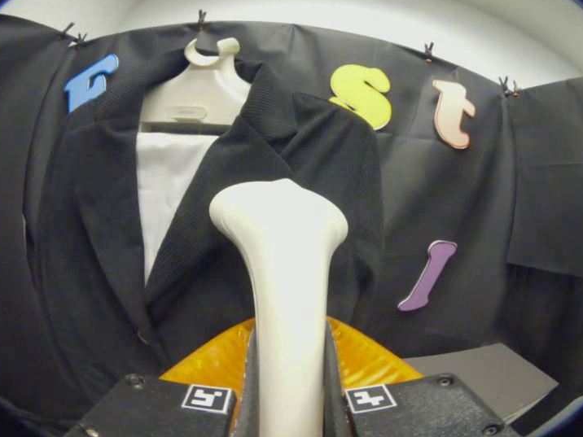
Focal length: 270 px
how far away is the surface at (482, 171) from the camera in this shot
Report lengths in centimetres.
About 70.4 centimetres.
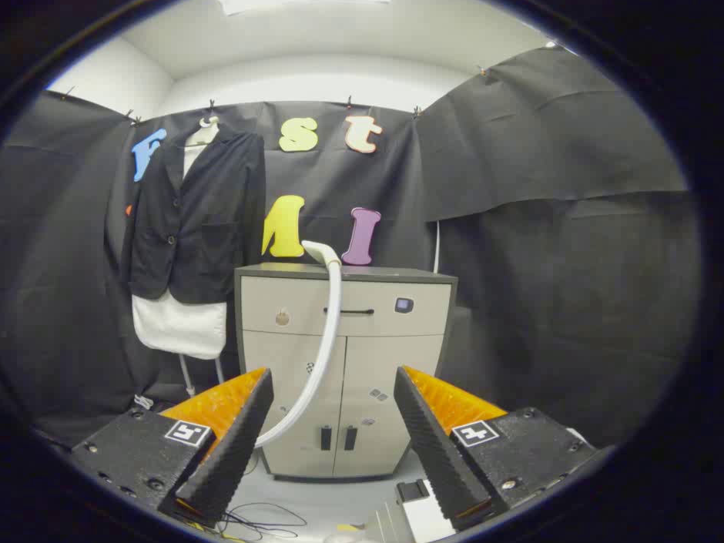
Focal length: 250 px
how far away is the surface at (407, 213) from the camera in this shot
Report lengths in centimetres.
About 117.5 centimetres.
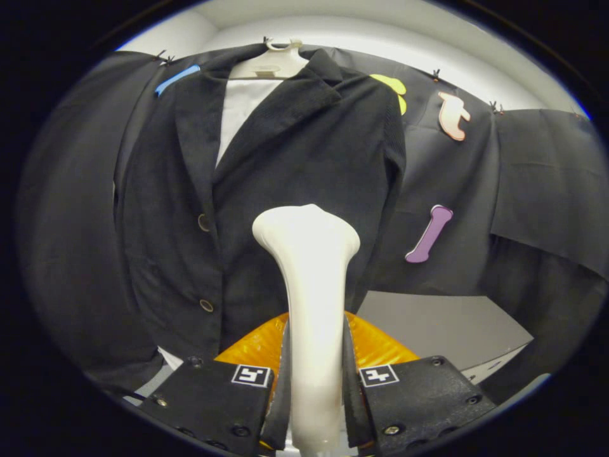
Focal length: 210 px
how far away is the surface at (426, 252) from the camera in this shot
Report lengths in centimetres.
About 75.0 centimetres.
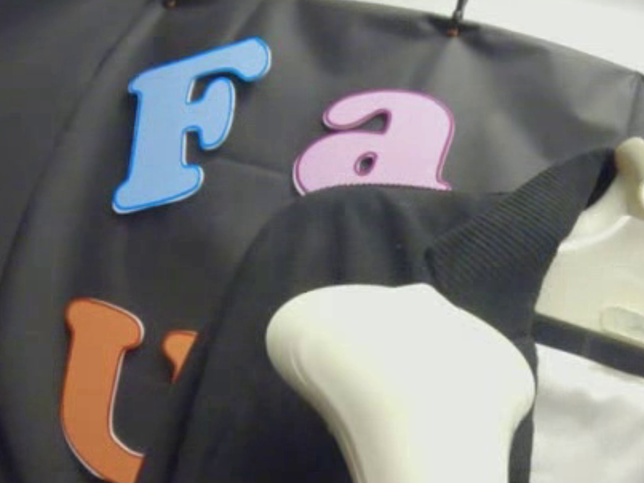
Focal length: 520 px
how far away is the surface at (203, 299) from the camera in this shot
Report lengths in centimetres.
About 71.6 centimetres.
